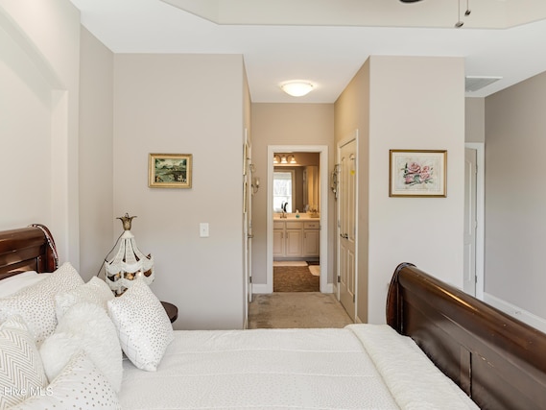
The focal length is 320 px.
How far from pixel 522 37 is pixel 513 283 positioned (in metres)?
2.56

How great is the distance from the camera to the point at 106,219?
2680 millimetres

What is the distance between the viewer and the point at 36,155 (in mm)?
1890

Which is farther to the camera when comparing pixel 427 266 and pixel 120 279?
pixel 427 266

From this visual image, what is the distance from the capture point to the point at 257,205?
15.0ft

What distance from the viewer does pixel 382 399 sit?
116 centimetres

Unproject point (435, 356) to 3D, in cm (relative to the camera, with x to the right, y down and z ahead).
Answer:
(76, 71, 151)

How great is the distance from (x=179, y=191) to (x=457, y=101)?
2.64 m

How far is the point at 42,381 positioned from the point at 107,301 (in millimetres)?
442

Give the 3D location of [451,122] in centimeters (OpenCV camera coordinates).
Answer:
(163, -75, 294)

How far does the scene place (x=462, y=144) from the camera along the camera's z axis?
117 inches

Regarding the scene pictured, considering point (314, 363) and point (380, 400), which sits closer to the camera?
point (380, 400)

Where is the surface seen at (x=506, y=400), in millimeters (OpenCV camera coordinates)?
(791, 664, 1091)

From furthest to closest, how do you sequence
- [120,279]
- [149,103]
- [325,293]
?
1. [325,293]
2. [149,103]
3. [120,279]

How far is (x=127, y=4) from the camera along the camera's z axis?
2.12 meters

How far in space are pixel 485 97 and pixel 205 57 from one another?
350cm

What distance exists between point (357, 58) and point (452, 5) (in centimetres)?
81

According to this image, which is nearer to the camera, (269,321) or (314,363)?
(314,363)

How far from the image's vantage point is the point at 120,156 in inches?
111

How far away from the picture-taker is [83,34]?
7.66 feet

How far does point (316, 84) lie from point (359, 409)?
10.9 feet

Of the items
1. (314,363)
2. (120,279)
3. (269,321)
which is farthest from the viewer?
(269,321)

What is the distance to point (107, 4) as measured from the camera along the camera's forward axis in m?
2.11
